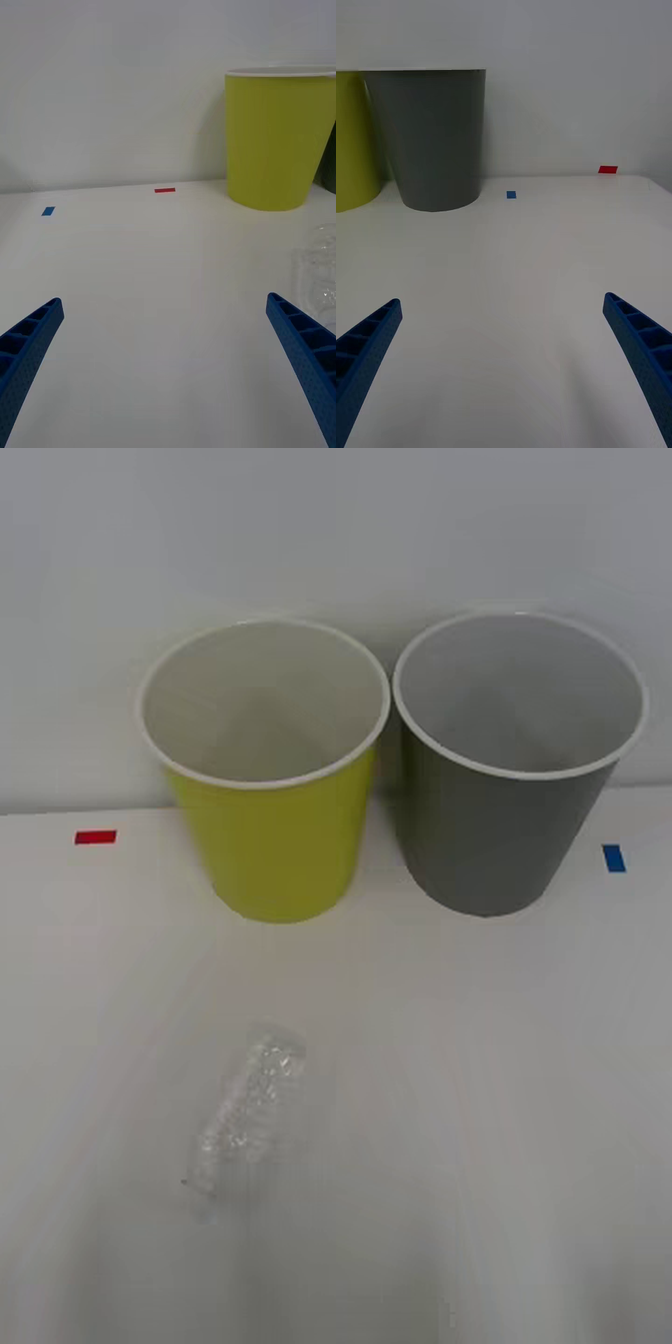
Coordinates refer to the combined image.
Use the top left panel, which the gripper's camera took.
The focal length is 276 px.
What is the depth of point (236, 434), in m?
0.218
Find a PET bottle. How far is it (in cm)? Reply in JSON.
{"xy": [318, 270], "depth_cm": 36.9}
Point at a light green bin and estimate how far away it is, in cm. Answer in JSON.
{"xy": [277, 136], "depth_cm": 43.5}
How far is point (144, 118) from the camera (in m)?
0.577
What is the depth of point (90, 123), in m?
0.576
